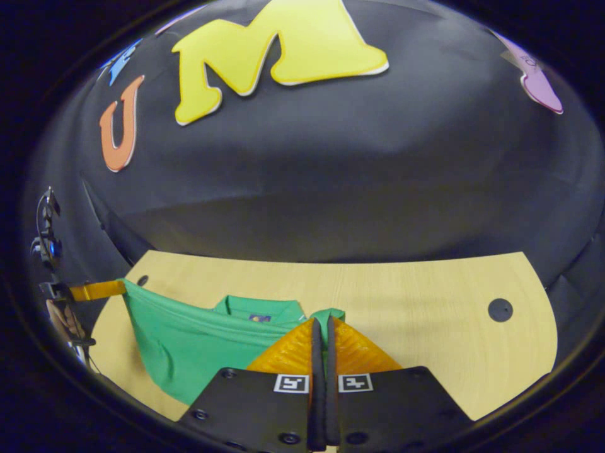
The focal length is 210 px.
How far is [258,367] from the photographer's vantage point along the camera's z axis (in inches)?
2.87

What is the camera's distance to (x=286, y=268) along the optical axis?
39.1 cm

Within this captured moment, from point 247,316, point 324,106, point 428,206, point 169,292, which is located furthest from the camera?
point 169,292

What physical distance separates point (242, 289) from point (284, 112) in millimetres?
346

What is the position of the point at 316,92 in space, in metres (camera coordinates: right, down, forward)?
(0.012, -0.185, 0.194)

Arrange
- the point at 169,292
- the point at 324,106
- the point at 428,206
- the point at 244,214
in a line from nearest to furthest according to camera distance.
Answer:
1. the point at 324,106
2. the point at 428,206
3. the point at 244,214
4. the point at 169,292

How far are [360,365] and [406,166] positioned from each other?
0.806 ft

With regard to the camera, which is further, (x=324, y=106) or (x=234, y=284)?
(x=234, y=284)

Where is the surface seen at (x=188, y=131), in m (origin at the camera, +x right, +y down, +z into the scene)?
(-0.198, -0.184, 0.267)

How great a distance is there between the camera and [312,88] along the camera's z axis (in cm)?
19.1

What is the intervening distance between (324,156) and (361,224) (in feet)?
0.44

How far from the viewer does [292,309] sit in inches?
11.59

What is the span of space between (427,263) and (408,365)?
21.9 centimetres

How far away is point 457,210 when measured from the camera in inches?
9.47

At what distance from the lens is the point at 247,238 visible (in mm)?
388

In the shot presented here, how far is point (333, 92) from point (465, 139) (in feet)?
0.59

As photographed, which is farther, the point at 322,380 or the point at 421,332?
the point at 421,332

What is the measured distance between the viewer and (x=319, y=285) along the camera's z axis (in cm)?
33.7

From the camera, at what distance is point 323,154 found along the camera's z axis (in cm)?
24.2

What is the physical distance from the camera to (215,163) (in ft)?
0.95

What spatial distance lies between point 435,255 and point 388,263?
0.10 meters

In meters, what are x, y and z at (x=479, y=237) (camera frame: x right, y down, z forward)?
(0.320, 0.020, 0.261)

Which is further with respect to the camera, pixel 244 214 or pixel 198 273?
pixel 198 273
